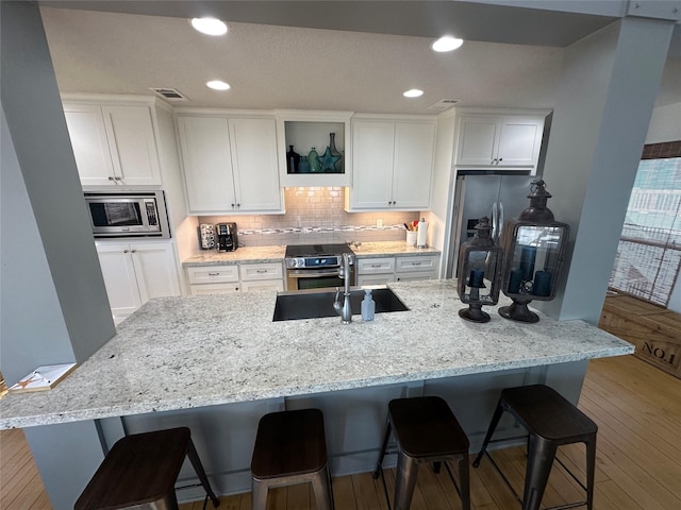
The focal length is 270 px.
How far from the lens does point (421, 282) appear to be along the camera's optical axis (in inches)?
76.9

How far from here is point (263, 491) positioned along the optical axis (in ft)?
3.21

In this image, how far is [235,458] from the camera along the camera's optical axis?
140 cm

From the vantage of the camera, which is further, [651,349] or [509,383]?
[651,349]

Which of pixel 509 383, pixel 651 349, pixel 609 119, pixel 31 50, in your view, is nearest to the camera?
pixel 31 50

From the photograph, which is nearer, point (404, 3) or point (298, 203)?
point (404, 3)

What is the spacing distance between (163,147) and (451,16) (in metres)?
2.57

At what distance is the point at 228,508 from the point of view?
1419mm

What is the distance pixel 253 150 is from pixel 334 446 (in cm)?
279

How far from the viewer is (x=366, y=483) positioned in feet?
4.99

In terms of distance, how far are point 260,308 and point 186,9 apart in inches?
53.6

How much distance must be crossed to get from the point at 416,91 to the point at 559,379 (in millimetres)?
2315

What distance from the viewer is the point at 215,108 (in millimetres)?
2738

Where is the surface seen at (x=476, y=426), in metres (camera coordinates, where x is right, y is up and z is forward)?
(0.82, -1.04, 1.63)

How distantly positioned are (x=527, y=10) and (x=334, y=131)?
226cm

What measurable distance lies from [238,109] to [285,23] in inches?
75.8

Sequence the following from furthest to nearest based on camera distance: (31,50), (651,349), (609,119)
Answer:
1. (651,349)
2. (609,119)
3. (31,50)

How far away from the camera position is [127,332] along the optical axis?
1.30m

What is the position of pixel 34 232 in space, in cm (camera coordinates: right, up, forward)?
(-104, 8, 92)

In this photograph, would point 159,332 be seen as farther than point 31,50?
Yes

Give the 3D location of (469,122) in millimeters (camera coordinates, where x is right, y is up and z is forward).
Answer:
(1352, 1385, 2809)

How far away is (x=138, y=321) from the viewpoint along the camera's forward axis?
4.61 ft

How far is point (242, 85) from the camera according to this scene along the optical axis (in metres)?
2.11
